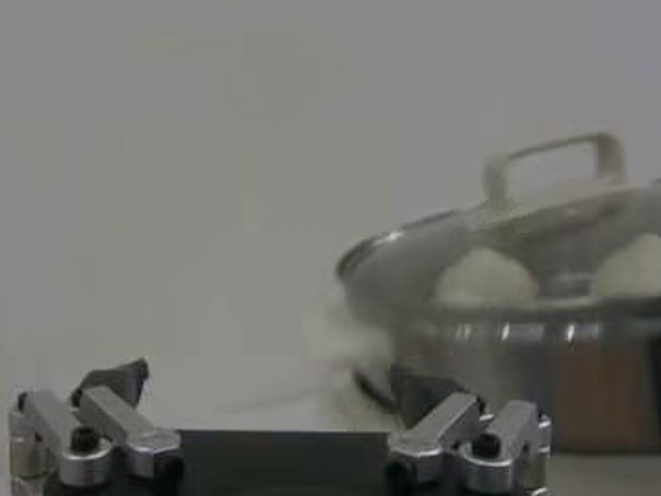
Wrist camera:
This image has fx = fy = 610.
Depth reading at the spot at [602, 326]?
312 millimetres.
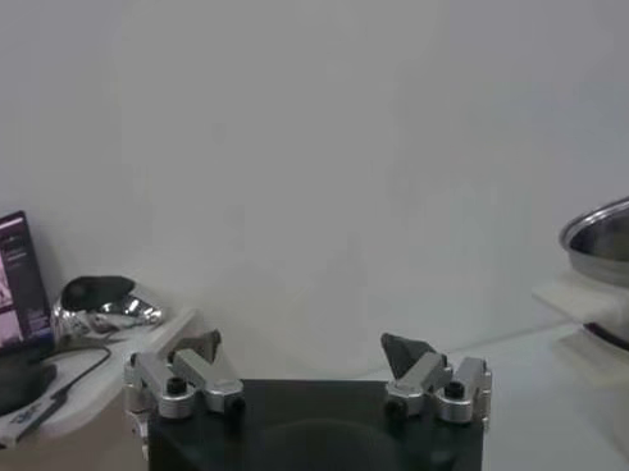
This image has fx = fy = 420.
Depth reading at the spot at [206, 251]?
726 millimetres.
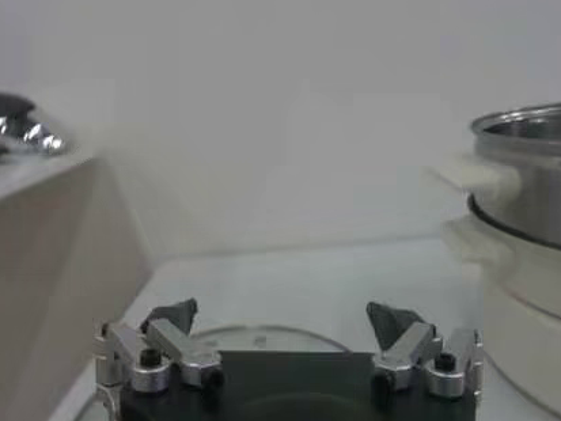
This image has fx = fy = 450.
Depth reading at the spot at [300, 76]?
675 millimetres.
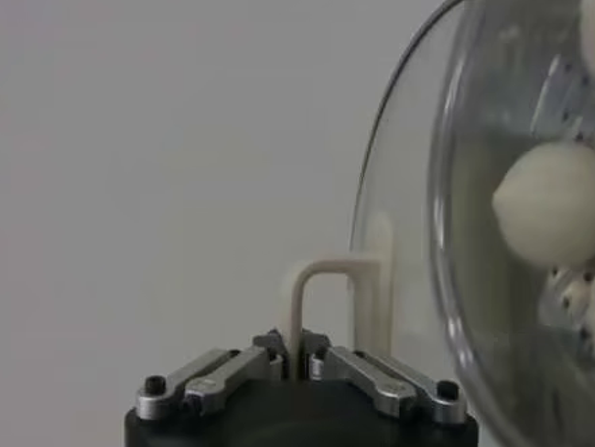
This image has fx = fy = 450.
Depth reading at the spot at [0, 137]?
489 millimetres.
